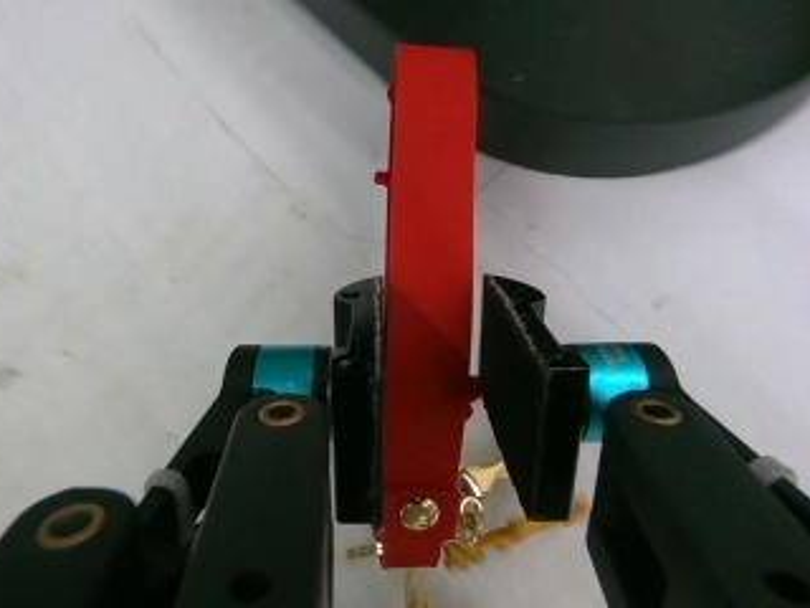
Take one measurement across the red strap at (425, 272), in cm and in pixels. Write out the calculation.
Real size ≈ 8.1 cm
Opposite edges: (420, 566), (429, 50)
Size in the image = √((429 − 420)² + (566 − 50)²) = 516 px
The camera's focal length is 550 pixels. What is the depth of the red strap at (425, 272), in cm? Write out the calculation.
Depth = focal length × real size ÷ size in the image = 550 × 8.1 ÷ 516 = 8.6 cm
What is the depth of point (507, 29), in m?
0.165
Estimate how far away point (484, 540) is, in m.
0.133
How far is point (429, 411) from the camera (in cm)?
8.3
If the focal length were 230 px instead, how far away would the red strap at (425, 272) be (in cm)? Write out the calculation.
Depth = focal length × real size ÷ size in the image = 230 × 8.1 ÷ 516 = 3.6 cm
